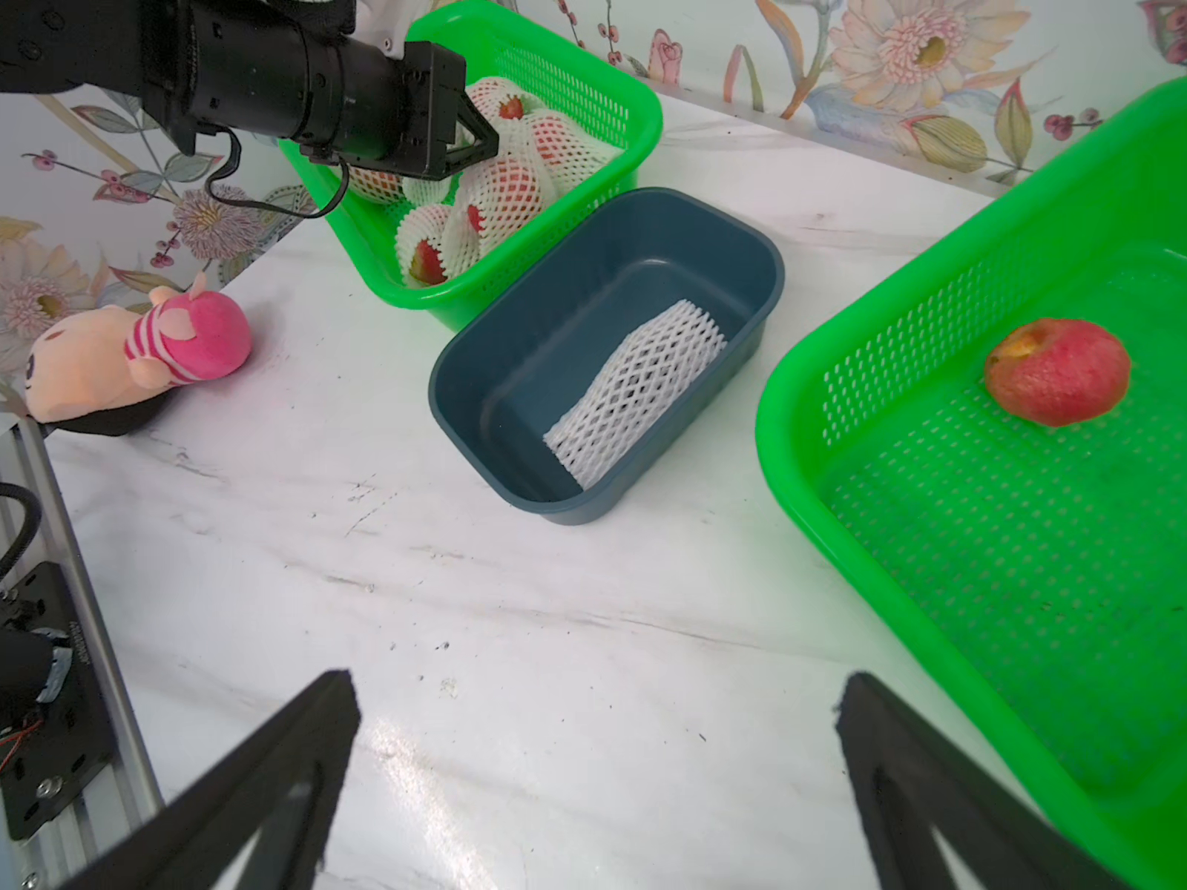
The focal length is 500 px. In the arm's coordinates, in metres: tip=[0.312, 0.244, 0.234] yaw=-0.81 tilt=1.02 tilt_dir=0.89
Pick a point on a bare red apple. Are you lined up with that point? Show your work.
Bare red apple: at (1059, 368)
Where the gripper would land if lowered straight down: (678, 740)
Error right in the picture ~ 0.222 m
Error up in the picture ~ 0.162 m
Picture right, in the arm's axes = (cos(yaw), sin(yaw)) = (cos(-0.81), sin(-0.81)) = (0.689, -0.724)
Picture up, in the arm's axes = (-sin(yaw), cos(yaw)) = (0.724, 0.689)
Move = error right * picture right + error up * picture up = 0.222 * (0.689, -0.724) + 0.162 * (0.724, 0.689) = (0.270, -0.049) m
Goal = tip + move = (0.312, 0.244) + (0.270, -0.049) = (0.582, 0.195) m
Distance to move = sqrt(0.270**2 + (-0.049)**2) = 0.274 m
Lined up (within 0.02 m)? 0.274 >= 0.02, so no
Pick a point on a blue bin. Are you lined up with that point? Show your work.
Blue bin: at (658, 248)
Where the gripper would land if lowered straight down: (678, 740)
Error right in the picture ~ 0.011 m, ignoring height (the point only appears left of the landing spot because of the viewpoint)
Error up in the picture ~ 0.338 m
Picture right, in the arm's axes = (cos(yaw), sin(yaw)) = (cos(-0.81), sin(-0.81)) = (0.689, -0.724)
Picture up, in the arm's axes = (-sin(yaw), cos(yaw)) = (0.724, 0.689)
Move = error right * picture right + error up * picture up = 0.011 * (0.689, -0.724) + 0.338 * (0.724, 0.689) = (0.252, 0.225) m
Goal = tip + move = (0.312, 0.244) + (0.252, 0.225) = (0.564, 0.469) m
Distance to move = sqrt(0.252**2 + 0.225**2) = 0.338 m
Lined up (within 0.02 m)? 0.338 >= 0.02, so no
